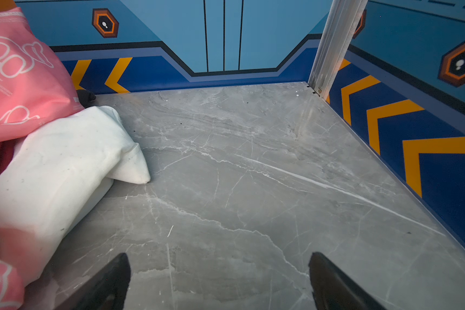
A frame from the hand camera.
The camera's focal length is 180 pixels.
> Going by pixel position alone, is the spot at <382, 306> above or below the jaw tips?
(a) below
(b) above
(a)
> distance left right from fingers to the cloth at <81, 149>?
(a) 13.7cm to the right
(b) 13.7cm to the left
(b)
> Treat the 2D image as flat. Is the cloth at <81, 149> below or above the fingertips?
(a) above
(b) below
(a)
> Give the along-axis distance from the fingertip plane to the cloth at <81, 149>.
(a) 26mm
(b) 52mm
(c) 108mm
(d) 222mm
(c)
